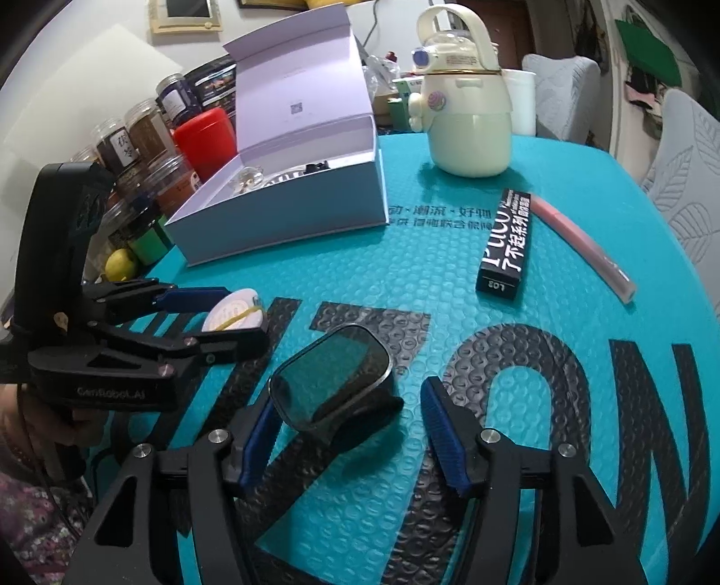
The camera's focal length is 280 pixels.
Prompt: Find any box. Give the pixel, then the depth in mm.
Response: x=292, y=197, 209 millimeters

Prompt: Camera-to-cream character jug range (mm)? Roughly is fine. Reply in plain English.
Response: Somewhere near 189 millimeters.

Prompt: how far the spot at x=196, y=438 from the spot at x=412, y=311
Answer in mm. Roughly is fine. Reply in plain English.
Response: The distance is about 150 millimeters.

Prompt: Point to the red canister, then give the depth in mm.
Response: x=204, y=140, 323 millimeters

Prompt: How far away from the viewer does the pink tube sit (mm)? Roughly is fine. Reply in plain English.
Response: About 146 millimeters.

